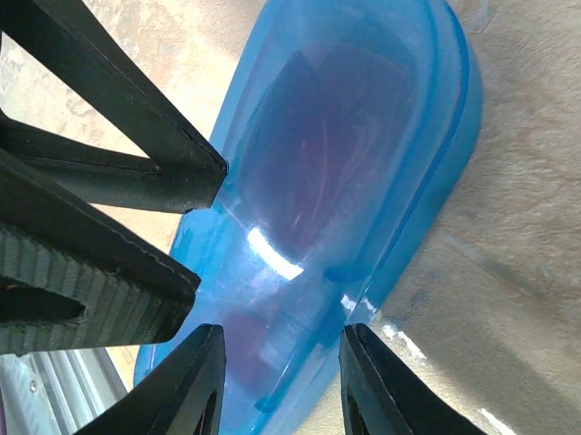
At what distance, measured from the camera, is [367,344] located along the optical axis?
3.16 inches

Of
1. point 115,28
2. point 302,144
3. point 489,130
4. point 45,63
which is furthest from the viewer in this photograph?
point 115,28

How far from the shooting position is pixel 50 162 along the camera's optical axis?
8.8 cm

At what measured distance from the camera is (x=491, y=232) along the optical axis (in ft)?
0.32

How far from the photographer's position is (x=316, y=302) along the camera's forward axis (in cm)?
11.9

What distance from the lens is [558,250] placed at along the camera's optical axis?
0.287ft

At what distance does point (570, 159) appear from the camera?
8.5 centimetres

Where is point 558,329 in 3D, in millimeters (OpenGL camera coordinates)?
(61, -25, -88)

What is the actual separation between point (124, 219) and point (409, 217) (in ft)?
0.54

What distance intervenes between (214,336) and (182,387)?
0.076ft

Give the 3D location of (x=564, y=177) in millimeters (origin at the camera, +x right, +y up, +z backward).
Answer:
(61, 9, -86)

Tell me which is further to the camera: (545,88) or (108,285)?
(545,88)

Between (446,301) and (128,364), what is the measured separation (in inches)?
7.19

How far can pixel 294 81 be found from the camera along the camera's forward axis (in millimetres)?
128

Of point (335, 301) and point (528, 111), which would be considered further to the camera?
point (335, 301)

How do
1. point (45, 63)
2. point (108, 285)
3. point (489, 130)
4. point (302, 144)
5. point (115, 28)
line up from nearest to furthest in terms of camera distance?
1. point (108, 285)
2. point (45, 63)
3. point (489, 130)
4. point (302, 144)
5. point (115, 28)

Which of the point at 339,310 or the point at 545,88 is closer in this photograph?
the point at 545,88

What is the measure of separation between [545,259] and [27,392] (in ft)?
1.27

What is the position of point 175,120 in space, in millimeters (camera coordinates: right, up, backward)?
(-24, 20, -80)

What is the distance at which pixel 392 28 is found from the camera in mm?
105

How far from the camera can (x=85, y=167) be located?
0.09 metres

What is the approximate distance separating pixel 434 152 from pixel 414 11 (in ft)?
0.13

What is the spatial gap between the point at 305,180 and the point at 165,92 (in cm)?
10.1
